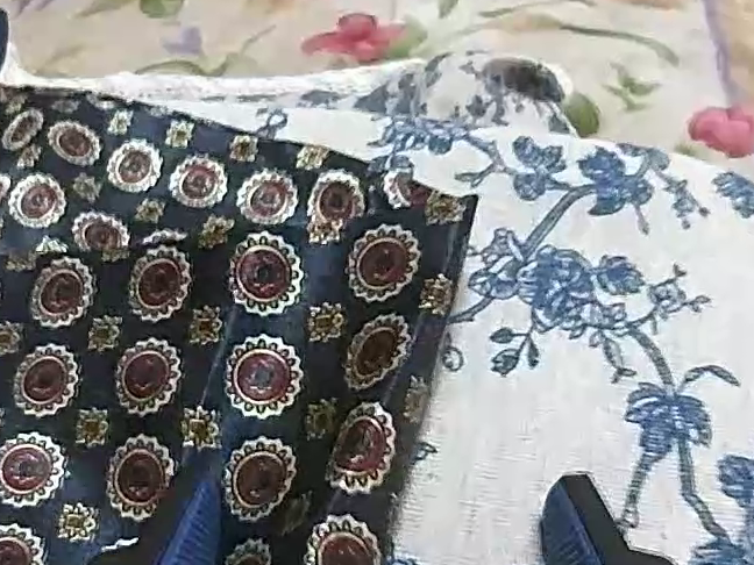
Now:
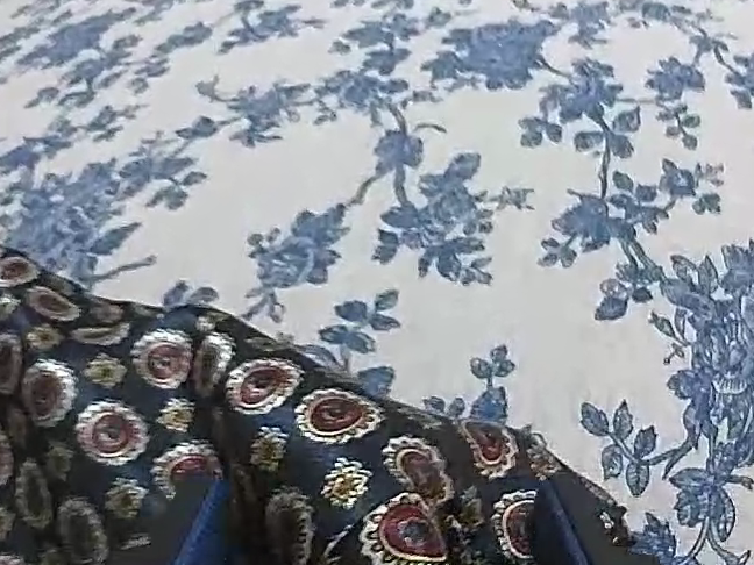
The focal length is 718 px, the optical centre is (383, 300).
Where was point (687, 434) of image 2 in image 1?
out of view
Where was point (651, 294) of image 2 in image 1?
out of view
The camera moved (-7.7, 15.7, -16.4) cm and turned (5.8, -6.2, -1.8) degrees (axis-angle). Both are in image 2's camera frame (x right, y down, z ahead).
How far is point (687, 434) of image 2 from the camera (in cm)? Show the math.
Same point in image 1: out of view, so can't triangulate
Estimated depth ≈ 16.0 cm
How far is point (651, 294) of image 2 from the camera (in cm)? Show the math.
Same point in image 1: out of view, so can't triangulate
Estimated depth ≈ 19.0 cm
